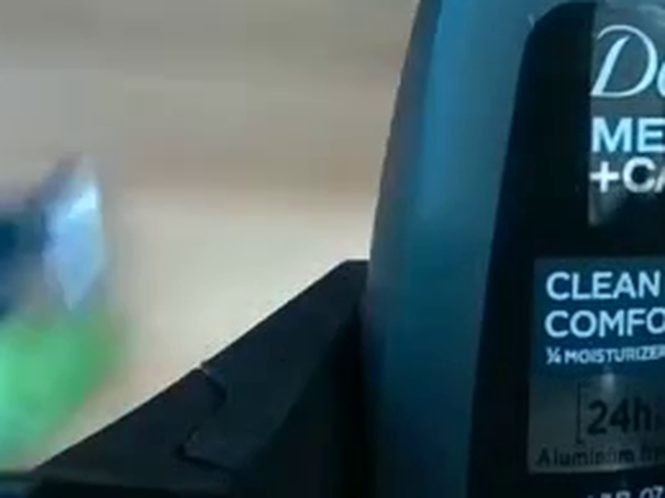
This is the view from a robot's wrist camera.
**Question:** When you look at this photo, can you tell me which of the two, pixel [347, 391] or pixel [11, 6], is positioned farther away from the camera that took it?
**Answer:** pixel [11, 6]

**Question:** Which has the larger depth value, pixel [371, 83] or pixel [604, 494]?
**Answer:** pixel [371, 83]

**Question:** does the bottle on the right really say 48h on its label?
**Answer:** no, the label says 24h.

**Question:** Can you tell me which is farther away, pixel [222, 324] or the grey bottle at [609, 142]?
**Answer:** pixel [222, 324]

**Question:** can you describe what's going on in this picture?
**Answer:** a dark dove men+care bottle fills the right side, partly cut off by the edge of the photo. a black piece that looks like part of the gripper sticks up beside it. on the left there's a blurry green and blue thing against a pale beige background.

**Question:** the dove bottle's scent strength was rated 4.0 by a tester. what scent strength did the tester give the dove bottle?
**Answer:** the tester rated it 4.0.

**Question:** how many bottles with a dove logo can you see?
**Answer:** there's just one.

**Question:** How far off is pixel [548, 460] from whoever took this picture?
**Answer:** 74mm

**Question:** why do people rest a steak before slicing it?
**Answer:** resting helps the meat hold on to its juices when you cut it.

